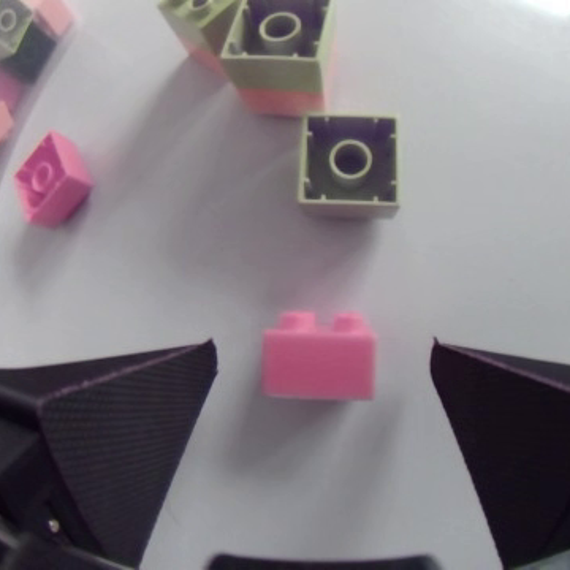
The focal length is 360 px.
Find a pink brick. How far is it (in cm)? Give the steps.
Location: (317, 358)
Endpoints: (262, 354), (373, 358)
Size in pixels = √((373 − 262)² + (358 − 354)²) = 111 px
Physical size ≈ 3.1 cm
Depth = focal length × physical size / size in pixels = 360 × 3.1 / 111 = 10.1 cm
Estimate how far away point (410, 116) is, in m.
0.133
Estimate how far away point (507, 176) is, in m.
0.128
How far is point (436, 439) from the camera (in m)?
0.120
